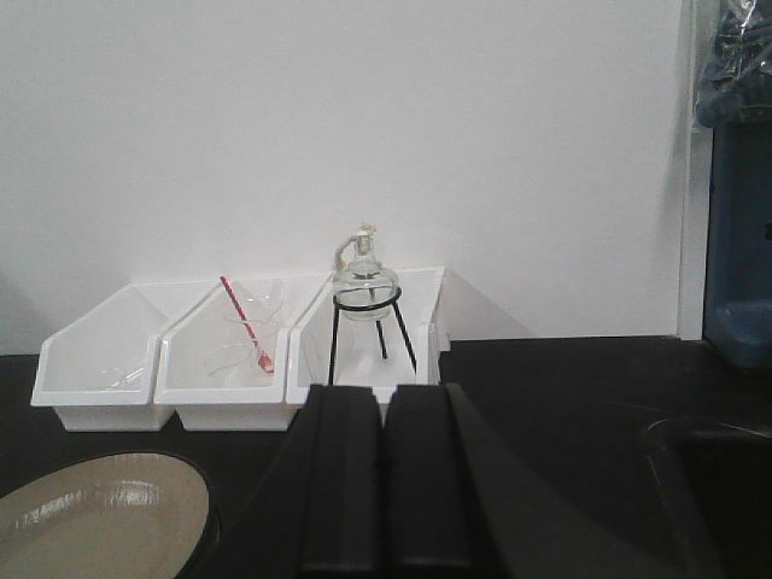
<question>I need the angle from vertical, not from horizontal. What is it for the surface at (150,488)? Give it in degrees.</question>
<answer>59°</answer>
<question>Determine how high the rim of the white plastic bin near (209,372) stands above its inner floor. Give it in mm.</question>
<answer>95 millimeters</answer>
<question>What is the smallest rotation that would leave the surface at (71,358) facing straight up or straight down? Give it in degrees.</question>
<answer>85°</answer>
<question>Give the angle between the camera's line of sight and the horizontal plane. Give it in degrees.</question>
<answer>23°</answer>
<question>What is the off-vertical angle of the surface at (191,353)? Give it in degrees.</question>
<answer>14°</answer>
